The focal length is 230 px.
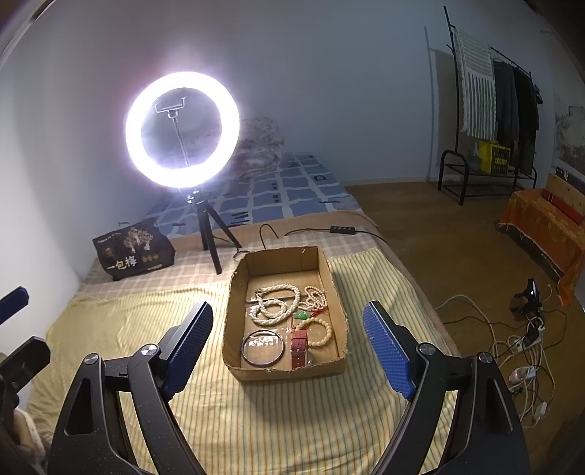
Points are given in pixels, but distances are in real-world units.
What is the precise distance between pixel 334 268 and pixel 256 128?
0.93m

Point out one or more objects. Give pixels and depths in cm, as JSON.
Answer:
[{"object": "cardboard box", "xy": [338, 318], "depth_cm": 33.6}]

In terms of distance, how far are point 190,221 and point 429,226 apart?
1.30 meters

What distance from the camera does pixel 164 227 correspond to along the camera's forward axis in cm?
83.8

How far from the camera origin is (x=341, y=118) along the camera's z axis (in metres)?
1.52

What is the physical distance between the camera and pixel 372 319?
10.2 centimetres

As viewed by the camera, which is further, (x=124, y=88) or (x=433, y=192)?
(x=433, y=192)

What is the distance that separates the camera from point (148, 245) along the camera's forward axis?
537mm

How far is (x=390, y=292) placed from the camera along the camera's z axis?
40.1 centimetres

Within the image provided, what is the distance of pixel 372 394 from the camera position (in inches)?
9.82

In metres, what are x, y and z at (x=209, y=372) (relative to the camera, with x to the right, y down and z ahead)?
(-0.129, 0.214, 0.310)

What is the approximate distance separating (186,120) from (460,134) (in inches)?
77.58

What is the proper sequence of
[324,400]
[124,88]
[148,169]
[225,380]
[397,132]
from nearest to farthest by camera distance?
[324,400], [225,380], [148,169], [124,88], [397,132]

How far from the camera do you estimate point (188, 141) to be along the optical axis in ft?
1.37

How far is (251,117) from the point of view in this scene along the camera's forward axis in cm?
147.9

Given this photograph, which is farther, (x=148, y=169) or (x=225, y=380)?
(x=148, y=169)

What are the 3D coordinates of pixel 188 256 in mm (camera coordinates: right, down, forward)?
(-285, 39, 606)

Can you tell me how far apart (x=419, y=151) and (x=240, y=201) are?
170.2cm
